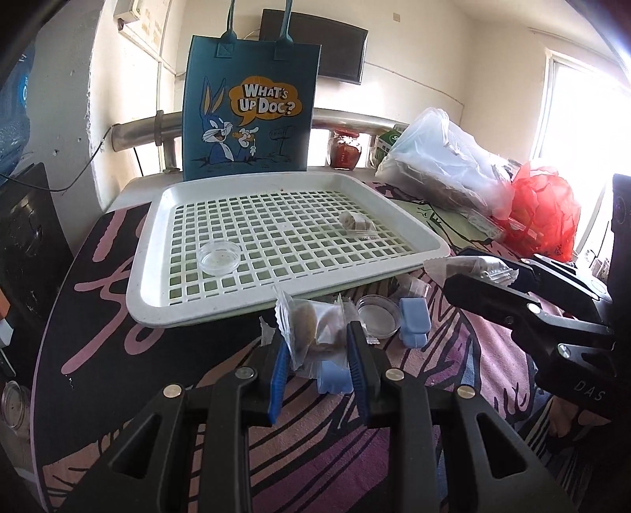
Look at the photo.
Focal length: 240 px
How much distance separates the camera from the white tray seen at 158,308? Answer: ~132 millimeters
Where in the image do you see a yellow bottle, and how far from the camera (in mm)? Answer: not in frame
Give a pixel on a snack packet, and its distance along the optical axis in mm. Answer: 312,332, 116 millimeters
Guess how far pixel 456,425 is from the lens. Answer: ~54 millimeters
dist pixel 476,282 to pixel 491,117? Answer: ~2703 millimeters
